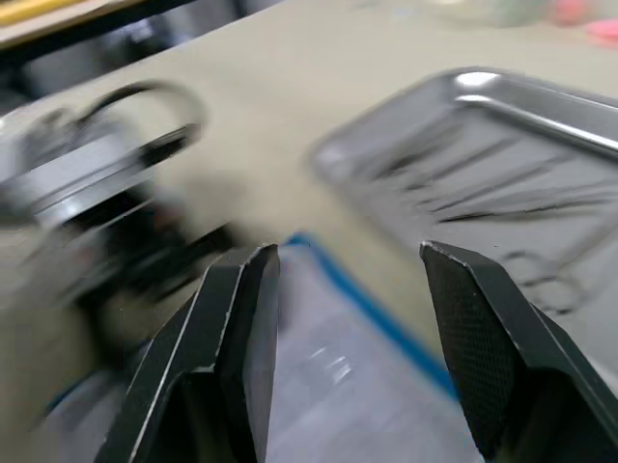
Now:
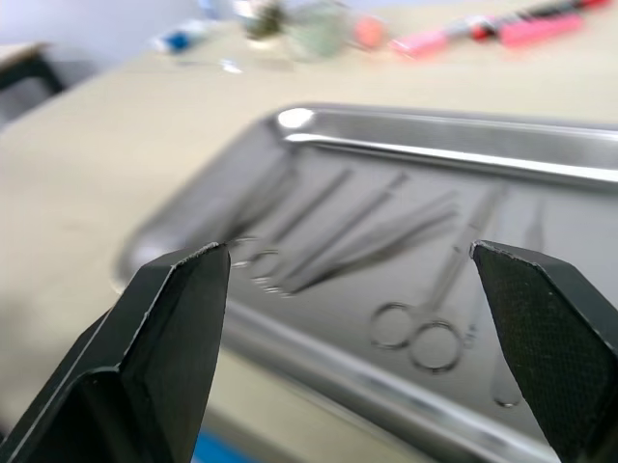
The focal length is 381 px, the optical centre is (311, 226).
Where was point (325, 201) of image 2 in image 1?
[484, 159]
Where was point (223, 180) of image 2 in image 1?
[397, 118]
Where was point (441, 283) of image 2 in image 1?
[575, 251]
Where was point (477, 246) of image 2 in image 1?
on the gripper
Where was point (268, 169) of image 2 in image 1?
[437, 119]
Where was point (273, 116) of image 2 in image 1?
[453, 74]
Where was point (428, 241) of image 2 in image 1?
[573, 216]
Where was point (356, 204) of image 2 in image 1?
[512, 169]
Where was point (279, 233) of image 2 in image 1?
[436, 174]
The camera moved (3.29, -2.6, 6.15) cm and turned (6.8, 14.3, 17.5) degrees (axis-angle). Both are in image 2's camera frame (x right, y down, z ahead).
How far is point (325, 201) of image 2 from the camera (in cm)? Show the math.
Match in image 1: (484, 159)
Lens distortion: small
With the camera's turn undone = (484, 159) rotated by (-6.8, -14.3, -17.5) degrees = (360, 177)
Parallax in x = 360 - 325 = 35 px
Pixels from centre = 360 - 311 = 49 px
Depth = (focal length * move right - pixels from centre * move ahead) / parallax = (381 * 3.29 - 49 * 6.15) / 35 = (1253.49 - 301.35) / 35 = 952.14 / 35 = 27.2 cm
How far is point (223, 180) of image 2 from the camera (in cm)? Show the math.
Match in image 1: (397, 118)
Lens distortion: small
With the camera's turn undone = (397, 118) rotated by (-6.8, -14.3, -17.5) degrees = (273, 161)
Parallax in x = 273 - 223 = 50 px
Pixels from centre = 273 - 311 = -38 px
Depth = (focal length * move right - pixels from centre * move ahead) / parallax = (381 * 3.29 - (-38) * 6.15) / 50 = (1253.49 - (-233.7)) / 50 = 1487.19 / 50 = 29.7 cm
